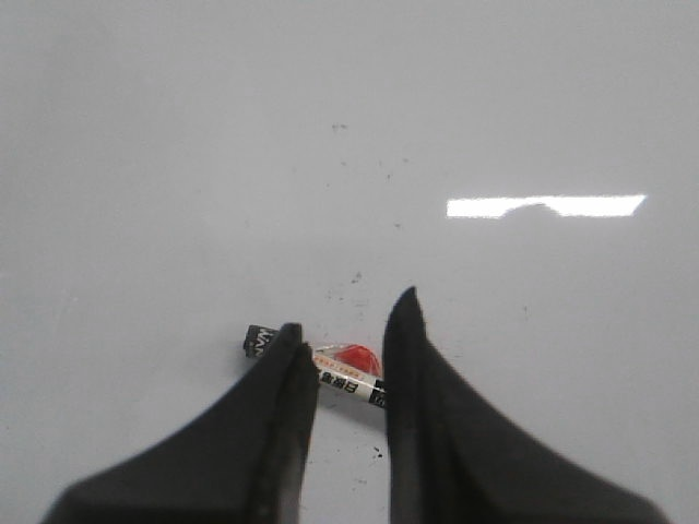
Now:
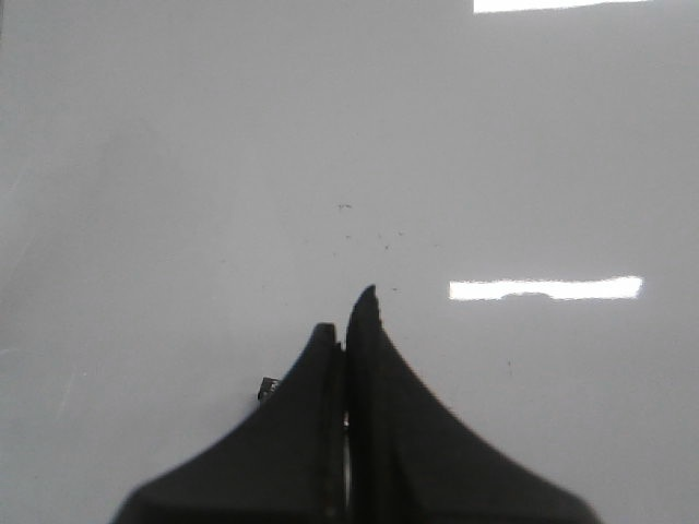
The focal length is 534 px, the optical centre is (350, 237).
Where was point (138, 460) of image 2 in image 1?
[116, 411]
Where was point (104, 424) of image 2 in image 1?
[76, 373]
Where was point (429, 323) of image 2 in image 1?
[437, 264]
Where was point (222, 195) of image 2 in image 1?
[194, 115]
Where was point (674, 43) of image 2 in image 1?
out of view
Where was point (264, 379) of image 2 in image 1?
[250, 327]
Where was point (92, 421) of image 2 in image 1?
[63, 371]
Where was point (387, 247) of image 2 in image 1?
[389, 176]
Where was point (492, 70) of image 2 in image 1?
out of view
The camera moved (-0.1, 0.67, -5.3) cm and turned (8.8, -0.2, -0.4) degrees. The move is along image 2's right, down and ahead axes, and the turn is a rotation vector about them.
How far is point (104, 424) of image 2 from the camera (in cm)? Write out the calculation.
Same point in image 1: (76, 373)
Lens distortion: small
Without the rotation = (76, 373) rotated by (-8.8, 0.2, 0.4) degrees = (63, 462)
Shift in x = 63 - 104 = -41 px
Pixels from centre = 63 - 350 = -287 px
Depth = (focal length * move right - pixels from centre * move ahead) / shift = (534 * (-0.1) - (-287) * (-5.3)) / (-41) = (-53.4 - 1521.1) / (-41) = -1574.5 / (-41) = 38.4 cm
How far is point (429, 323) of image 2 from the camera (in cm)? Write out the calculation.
Same point in image 1: (437, 264)
Lens distortion: small
Without the rotation = (437, 264) rotated by (-8.8, 0.2, 0.4) degrees = (440, 348)
Shift in y = 348 - 323 = 25 px
Pixels from centre = 348 - 237 = 111 px
Depth = (focal length * move down - pixels from centre * move ahead) / shift = (534 * 0.67 - 111 * (-5.3)) / 25 = (357.78 - (-588.3)) / 25 = 946.08 / 25 = 37.8 cm
